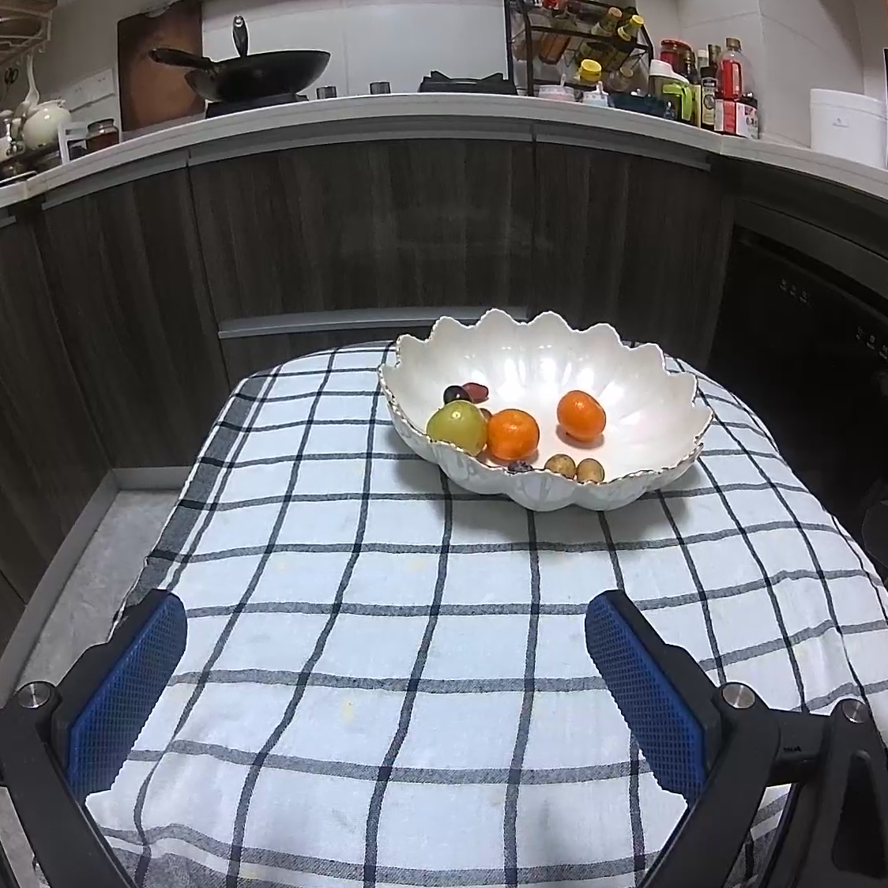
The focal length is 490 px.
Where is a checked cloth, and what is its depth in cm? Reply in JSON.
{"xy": [384, 743], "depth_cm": 21.4}
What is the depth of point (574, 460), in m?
0.384
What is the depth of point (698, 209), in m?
0.680
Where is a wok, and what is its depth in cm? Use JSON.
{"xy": [253, 76], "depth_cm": 72.8}
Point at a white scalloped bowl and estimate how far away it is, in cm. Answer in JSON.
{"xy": [524, 361], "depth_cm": 49.4}
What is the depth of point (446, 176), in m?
0.698
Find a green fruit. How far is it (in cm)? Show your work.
Position in the image: (459, 422)
Edges: (435, 413), (486, 435)
Size in the image = sqrt((486 - 435)^2 + (435 - 413)^2) = 56 px
Physical size: about 4.4 cm
Depth = focal length * physical size / size in the image = 490 * 4.4 / 56 = 38.5 cm
